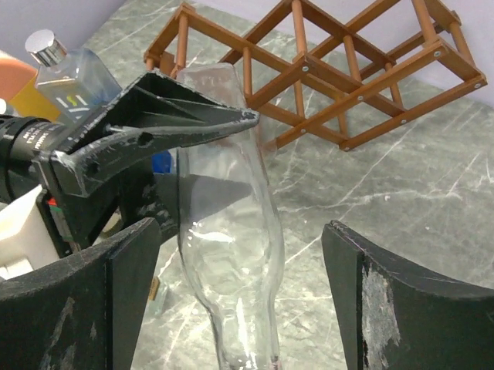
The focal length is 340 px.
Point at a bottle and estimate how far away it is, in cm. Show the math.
Position in the image: (76, 82)
Edge pixels: (43, 95), (89, 49)
Apparent span = sqrt((89 - 43)^2 + (95 - 49)^2) = 65 px
Physical span: about 7.3 cm
Depth = focal length * physical span / apparent span = 340 * 7.3 / 65 = 38.2 cm
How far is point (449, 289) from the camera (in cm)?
6.5
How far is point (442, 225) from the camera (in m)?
0.53
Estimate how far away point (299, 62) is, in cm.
40.1
